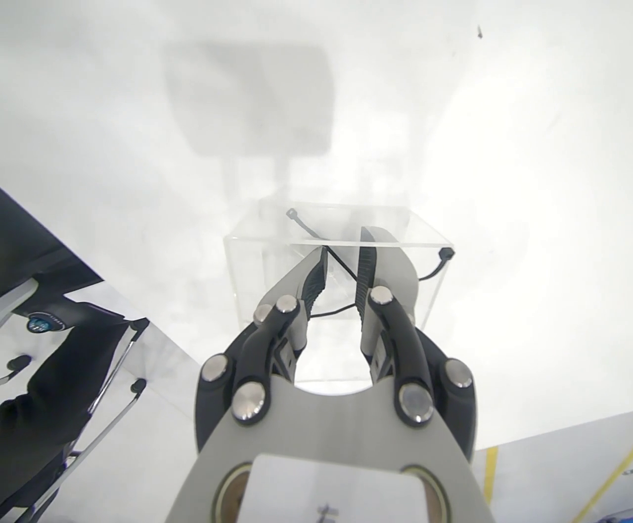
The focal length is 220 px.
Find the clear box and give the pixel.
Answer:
[239, 270]

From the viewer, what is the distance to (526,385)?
234 millimetres

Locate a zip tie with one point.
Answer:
(307, 229)

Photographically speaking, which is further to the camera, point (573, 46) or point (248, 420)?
point (573, 46)

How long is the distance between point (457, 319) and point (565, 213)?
101mm

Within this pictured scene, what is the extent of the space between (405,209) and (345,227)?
38 mm

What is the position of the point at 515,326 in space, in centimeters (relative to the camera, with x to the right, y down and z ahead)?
(15.3, 6.9, 18.8)

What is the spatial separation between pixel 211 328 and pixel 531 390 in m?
0.331

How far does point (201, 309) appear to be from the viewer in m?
0.161

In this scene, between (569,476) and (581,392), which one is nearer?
(581,392)

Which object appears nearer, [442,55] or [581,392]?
[442,55]

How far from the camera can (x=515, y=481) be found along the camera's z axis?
7.119 feet

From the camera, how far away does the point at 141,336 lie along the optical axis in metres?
1.036

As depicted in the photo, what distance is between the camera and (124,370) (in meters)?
1.132

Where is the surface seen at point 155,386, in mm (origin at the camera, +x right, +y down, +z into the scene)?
(-985, 770, 1204)

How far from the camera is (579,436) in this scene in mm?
1748

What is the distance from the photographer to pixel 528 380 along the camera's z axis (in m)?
0.230

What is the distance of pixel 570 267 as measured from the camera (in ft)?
0.523

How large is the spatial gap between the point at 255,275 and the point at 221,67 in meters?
0.111
